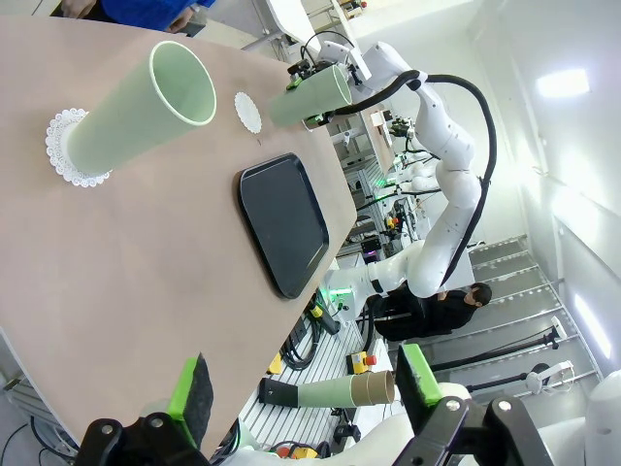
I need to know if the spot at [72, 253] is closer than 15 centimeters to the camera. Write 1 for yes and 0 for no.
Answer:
0
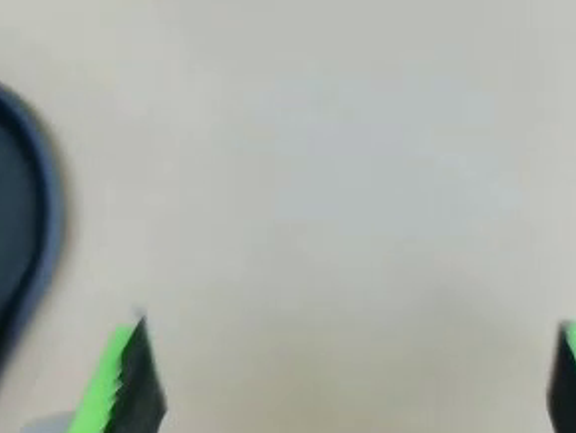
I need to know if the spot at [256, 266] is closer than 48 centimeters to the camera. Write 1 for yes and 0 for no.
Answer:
1
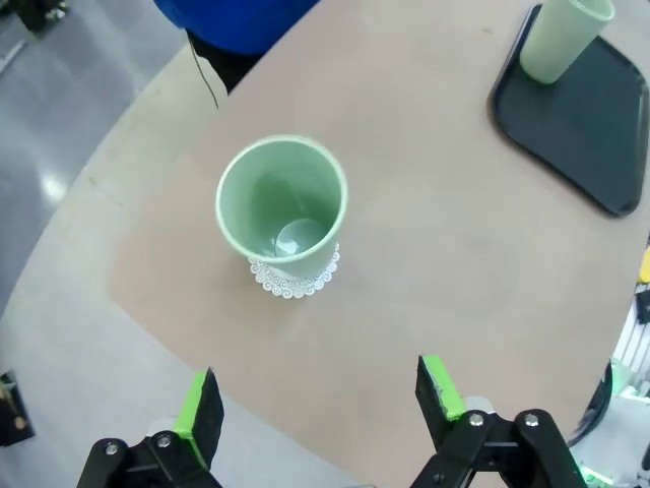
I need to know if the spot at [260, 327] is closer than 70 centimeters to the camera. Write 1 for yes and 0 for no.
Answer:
1
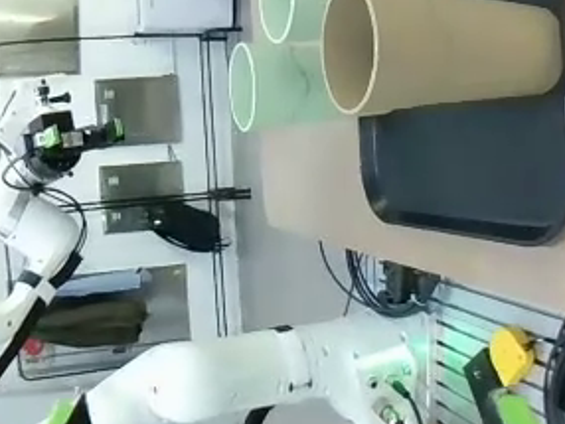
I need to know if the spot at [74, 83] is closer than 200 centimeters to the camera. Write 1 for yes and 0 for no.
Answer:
0
